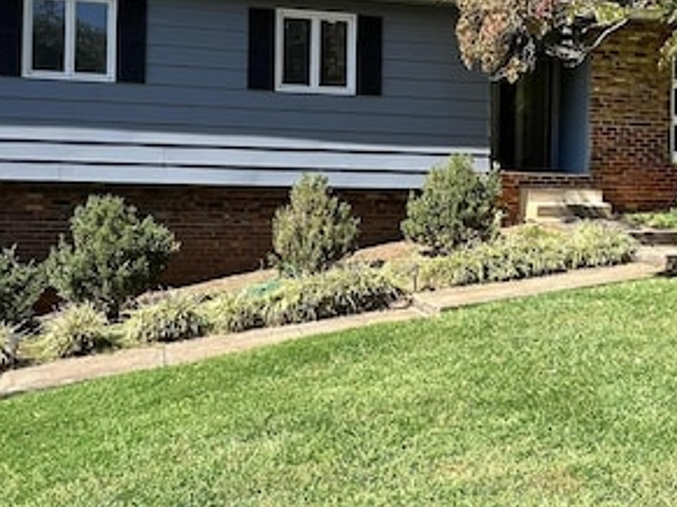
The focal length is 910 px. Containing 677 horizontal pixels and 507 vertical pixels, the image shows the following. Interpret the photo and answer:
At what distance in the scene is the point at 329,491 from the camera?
13.0 feet

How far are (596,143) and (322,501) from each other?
918 cm

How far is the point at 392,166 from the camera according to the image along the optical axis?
11767mm

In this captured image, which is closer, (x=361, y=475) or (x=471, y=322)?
(x=361, y=475)

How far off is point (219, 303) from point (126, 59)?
14.4ft

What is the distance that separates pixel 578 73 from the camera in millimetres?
12373

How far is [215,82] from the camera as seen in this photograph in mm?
11262

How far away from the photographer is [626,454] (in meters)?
4.05

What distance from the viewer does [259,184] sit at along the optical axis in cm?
1147

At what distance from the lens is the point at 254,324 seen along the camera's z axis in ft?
25.2

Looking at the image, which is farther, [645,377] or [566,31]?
[566,31]

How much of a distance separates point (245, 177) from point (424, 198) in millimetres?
2546

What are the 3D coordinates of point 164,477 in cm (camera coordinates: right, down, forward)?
(-79, 102, 432)

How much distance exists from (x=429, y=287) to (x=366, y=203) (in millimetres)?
3848

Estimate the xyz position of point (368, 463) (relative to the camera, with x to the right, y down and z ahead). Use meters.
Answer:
(0.14, 0.95, 4.22)

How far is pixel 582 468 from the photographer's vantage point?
3.96m

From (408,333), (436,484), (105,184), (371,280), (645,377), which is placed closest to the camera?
(436,484)

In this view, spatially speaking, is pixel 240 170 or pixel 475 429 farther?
pixel 240 170

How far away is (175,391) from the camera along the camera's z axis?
229 inches

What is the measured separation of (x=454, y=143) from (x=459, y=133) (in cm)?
15

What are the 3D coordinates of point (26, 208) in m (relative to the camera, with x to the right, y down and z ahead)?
(-3.82, -0.58, 11.40)

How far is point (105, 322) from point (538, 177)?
6084 mm

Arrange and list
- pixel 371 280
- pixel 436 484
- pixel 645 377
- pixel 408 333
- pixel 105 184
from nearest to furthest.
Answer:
pixel 436 484 < pixel 645 377 < pixel 408 333 < pixel 371 280 < pixel 105 184
